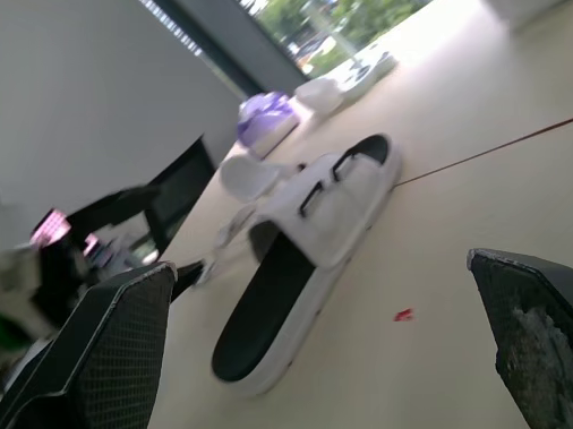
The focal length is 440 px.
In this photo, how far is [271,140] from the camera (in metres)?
0.838

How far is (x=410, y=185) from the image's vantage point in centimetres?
36.6

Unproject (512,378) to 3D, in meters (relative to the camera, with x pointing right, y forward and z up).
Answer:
(0.043, 0.082, -0.031)

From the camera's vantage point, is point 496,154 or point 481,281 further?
point 496,154

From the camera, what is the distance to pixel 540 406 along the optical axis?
0.235 feet

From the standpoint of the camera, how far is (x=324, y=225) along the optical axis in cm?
35.7

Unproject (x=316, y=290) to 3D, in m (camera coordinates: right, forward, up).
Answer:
(0.024, 0.349, -0.060)

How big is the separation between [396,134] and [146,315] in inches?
15.77

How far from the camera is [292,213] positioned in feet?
1.137

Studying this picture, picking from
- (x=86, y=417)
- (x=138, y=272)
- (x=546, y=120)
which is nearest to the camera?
(x=86, y=417)

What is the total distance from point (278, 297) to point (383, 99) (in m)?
0.300

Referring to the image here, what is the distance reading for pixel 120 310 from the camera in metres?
0.073

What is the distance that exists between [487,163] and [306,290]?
162mm

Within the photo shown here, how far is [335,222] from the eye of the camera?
0.362 m

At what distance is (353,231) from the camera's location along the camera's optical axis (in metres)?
0.368

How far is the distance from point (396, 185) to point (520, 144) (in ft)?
0.356

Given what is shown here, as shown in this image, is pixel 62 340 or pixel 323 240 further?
pixel 323 240

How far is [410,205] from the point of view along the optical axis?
346mm

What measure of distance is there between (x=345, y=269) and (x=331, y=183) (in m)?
0.072

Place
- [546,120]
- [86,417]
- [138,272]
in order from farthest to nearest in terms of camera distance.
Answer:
[546,120] → [138,272] → [86,417]

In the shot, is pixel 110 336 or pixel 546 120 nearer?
pixel 110 336

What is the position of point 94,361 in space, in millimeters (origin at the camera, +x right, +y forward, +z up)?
(-28, 63, -21)

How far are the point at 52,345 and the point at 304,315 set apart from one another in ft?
0.938
